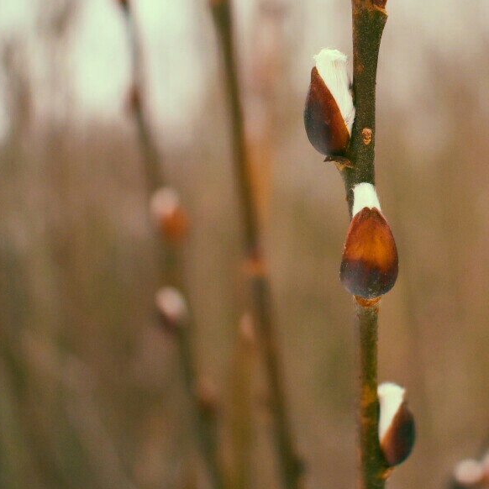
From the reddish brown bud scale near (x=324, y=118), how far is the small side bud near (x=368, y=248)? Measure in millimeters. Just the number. 13
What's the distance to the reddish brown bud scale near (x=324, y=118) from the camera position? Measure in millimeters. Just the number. 117
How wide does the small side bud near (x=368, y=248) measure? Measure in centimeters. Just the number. 0.5
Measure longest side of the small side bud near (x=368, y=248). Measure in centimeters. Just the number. 1.1
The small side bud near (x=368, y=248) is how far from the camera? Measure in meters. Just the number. 0.118
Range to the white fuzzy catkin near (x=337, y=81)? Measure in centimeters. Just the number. 12.0
